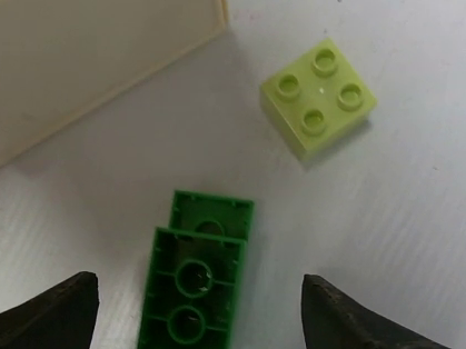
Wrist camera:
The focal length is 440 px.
If a visual-servo error is the chest at pixel (x=65, y=53)'s pixel position minus the dark green brick at pixel (x=188, y=311)'s, does the x part of that error point left or right?
left
Claim one: the chest at pixel (x=65, y=53) sits left of the dark green brick at pixel (x=188, y=311). Claim two: the chest at pixel (x=65, y=53) sits right of the dark green brick at pixel (x=188, y=311). Which claim is true, the second claim or the first claim?
the first claim
If you swept your eyes down from the top edge of the picture, which of the chest at pixel (x=65, y=53) or the dark green brick at pixel (x=188, y=311) would you come to first?
the chest
